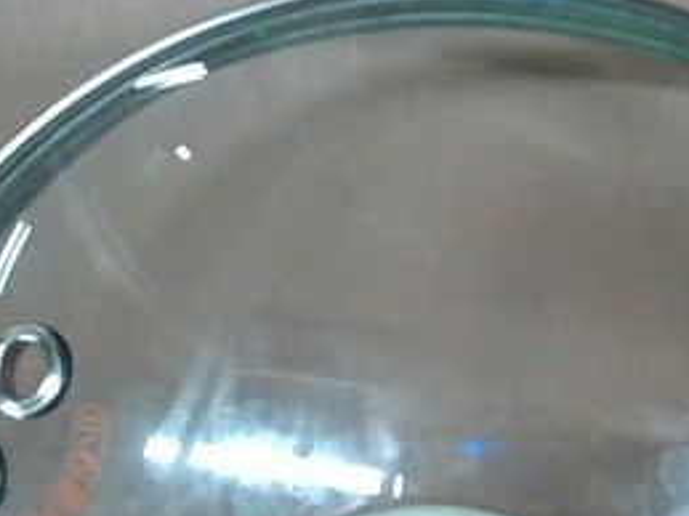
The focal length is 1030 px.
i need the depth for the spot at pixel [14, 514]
24.0 centimeters
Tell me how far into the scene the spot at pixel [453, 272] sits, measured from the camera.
24.6 centimeters
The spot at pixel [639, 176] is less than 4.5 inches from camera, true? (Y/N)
N
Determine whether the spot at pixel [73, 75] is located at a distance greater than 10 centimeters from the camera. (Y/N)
Y
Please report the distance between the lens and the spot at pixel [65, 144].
20.0 centimeters
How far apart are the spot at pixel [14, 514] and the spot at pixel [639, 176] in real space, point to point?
16.1 centimeters
